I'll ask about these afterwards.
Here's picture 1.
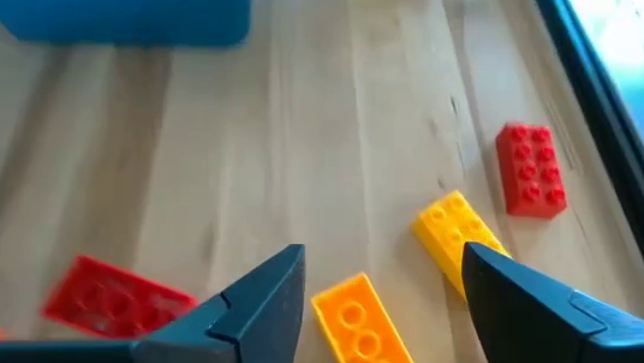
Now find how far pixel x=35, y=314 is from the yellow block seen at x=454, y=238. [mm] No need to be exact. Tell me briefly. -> Straight line: 229 millimetres.
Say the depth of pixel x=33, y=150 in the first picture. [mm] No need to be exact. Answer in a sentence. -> That's 258 millimetres.
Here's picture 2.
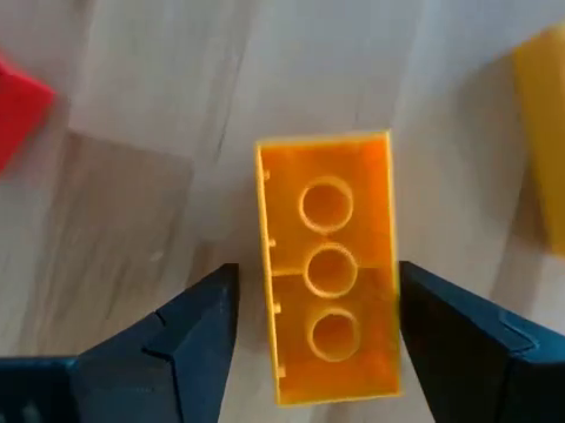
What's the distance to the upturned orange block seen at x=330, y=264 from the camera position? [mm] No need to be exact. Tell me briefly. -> Depth: 94 millimetres.
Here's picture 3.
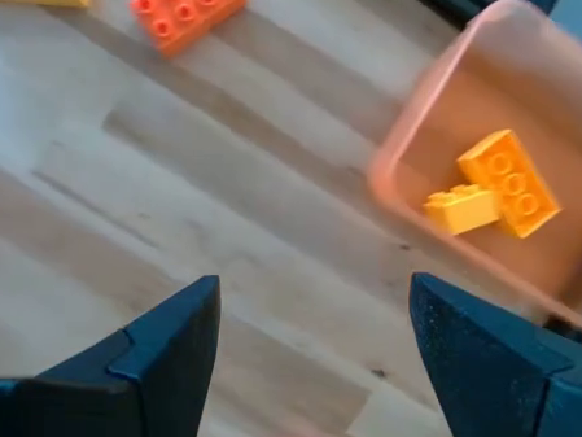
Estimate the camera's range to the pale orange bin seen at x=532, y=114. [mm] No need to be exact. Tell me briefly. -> 301 millimetres or so.
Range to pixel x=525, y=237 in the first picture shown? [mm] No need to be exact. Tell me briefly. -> Around 247 millimetres.
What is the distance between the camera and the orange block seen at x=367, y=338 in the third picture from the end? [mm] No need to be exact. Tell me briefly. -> Estimated at 191 millimetres.
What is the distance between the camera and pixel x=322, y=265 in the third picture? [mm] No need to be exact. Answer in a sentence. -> Pixel x=322, y=265 in the third picture sits about 288 millimetres away.
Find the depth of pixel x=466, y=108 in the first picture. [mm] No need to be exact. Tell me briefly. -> About 297 millimetres from the camera.
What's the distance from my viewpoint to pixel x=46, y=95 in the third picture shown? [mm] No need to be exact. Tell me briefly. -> About 256 millimetres from the camera.
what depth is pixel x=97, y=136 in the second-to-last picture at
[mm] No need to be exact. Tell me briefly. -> Maybe 112 millimetres.
